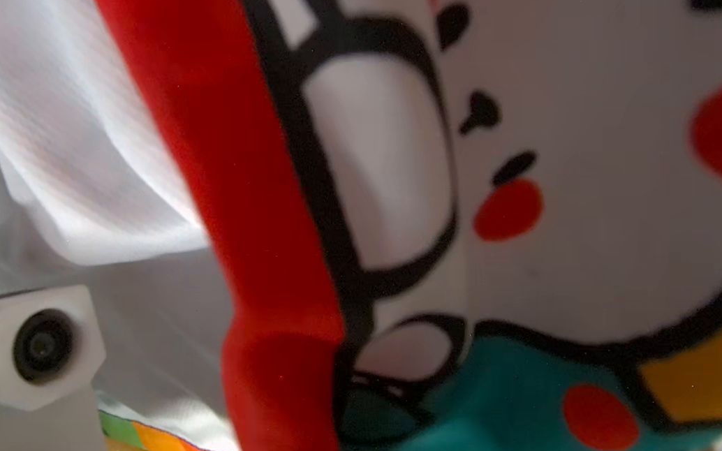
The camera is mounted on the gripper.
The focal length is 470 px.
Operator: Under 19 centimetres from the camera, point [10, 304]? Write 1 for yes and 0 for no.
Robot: 1
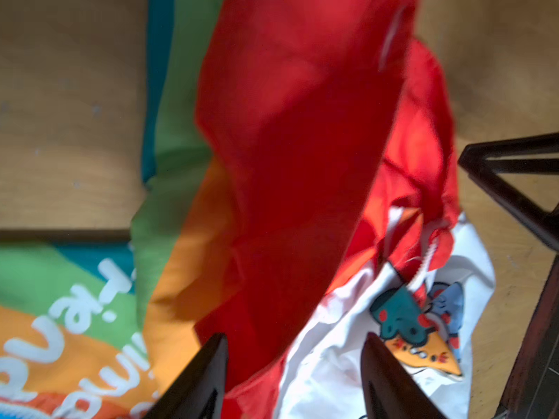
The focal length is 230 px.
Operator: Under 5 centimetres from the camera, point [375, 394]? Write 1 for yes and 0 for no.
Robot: 0
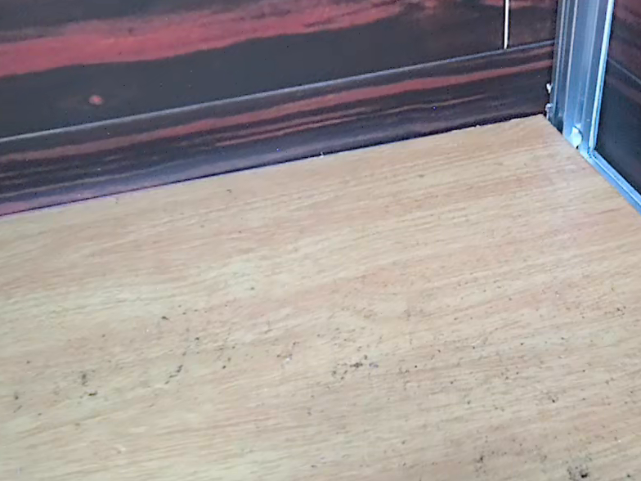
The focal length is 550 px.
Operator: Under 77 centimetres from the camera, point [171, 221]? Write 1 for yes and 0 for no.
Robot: 1
